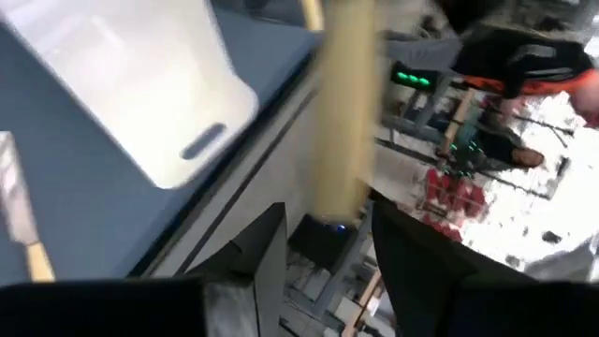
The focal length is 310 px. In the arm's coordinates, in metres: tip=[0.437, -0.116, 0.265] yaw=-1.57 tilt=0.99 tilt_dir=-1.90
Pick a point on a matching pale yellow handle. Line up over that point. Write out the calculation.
Matching pale yellow handle: at (38, 261)
Spot straight below the gripper: (328, 218)
Offset right in the picture ≈ -0.063 m
Offset up in the picture ≈ -0.166 m
Picture right, in the arm's axes = (cos(yaw), sin(yaw)) = (cos(-1.57), sin(-1.57)) = (0.001, -1.000)
Picture up, in the arm's axes = (-sin(yaw), cos(yaw)) = (1.000, 0.001)
Move = offset right * picture right + offset up * picture up = -0.063 * (0.001, -1.000) + (-0.166) * (1.000, 0.001) = (-0.166, 0.063) m
New position = tip + move = (0.437, -0.116) + (-0.166, 0.063) = (0.271, -0.053) m
Length of the move = sqrt((-0.166)^2 + 0.063^2) = 0.178 m
Lined up already (within 0.02 m)? 0.178 >= 0.02, so no
